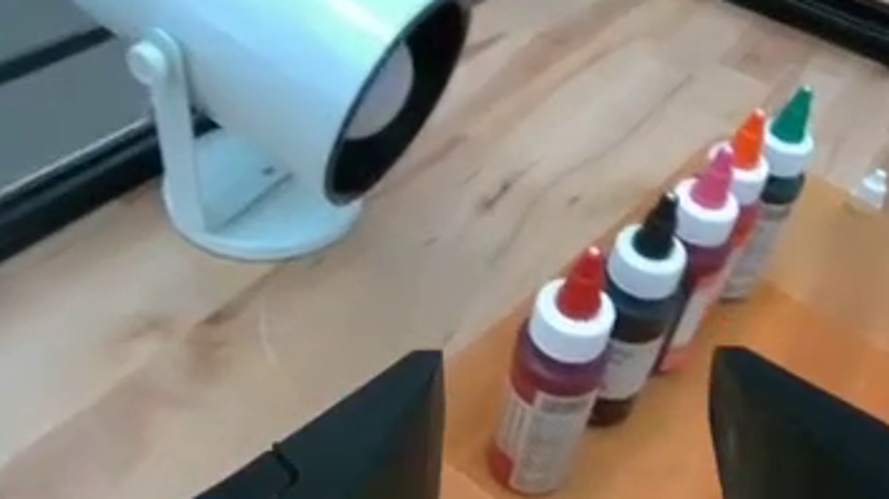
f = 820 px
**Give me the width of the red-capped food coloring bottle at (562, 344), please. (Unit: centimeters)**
3.1 centimeters, roughly.

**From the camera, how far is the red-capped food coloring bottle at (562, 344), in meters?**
About 0.275 meters from the camera.

